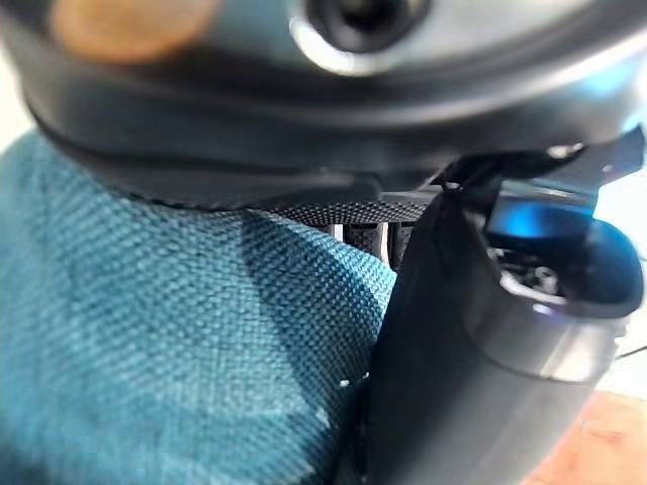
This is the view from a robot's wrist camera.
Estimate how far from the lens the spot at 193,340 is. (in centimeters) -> It's 7.0 centimeters away.
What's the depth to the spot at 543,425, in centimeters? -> Depth: 6.2 centimeters.
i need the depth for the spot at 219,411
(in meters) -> I'd estimate 0.070 meters.
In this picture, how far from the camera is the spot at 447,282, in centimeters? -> Estimated at 6.1 centimeters.
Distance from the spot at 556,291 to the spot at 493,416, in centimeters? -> I get 2.8 centimeters.
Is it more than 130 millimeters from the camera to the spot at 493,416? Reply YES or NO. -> NO
